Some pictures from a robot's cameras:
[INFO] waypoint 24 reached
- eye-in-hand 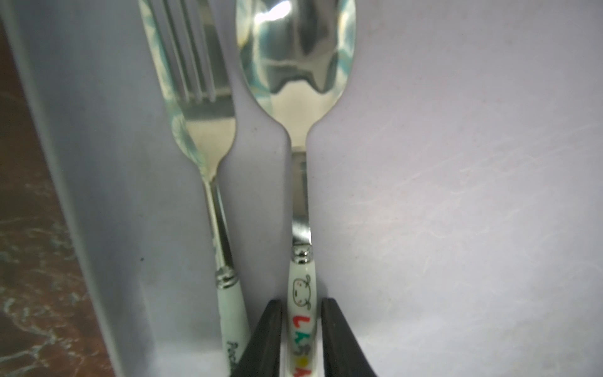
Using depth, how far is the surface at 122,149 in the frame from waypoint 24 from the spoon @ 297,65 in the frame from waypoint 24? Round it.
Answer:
roughly 0.07 m
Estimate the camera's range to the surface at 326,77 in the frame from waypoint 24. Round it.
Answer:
roughly 0.07 m
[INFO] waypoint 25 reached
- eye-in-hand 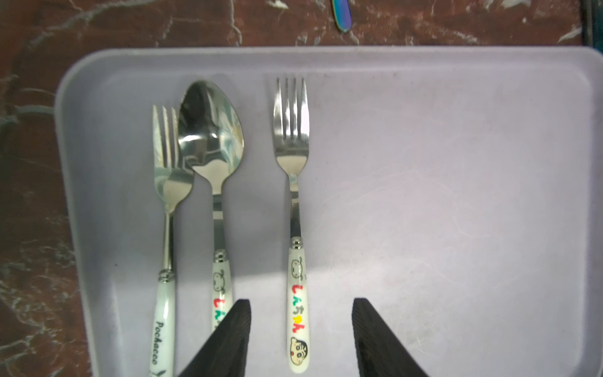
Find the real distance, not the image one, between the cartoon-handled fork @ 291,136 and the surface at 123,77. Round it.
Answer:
roughly 0.10 m
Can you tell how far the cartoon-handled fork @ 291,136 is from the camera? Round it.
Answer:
roughly 0.14 m
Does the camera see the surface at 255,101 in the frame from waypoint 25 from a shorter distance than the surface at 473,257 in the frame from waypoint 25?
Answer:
yes
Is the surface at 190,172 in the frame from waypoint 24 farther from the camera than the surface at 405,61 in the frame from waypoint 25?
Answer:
no
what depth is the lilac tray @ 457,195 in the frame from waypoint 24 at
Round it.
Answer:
roughly 0.09 m
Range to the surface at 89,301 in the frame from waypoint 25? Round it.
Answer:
roughly 0.12 m
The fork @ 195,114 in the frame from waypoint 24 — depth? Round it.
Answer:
roughly 0.08 m
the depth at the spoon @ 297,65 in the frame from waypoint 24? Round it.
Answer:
roughly 0.07 m
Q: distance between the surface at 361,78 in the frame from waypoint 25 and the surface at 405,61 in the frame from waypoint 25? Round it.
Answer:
roughly 0.03 m
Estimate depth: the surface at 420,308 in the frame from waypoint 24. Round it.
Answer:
roughly 0.10 m
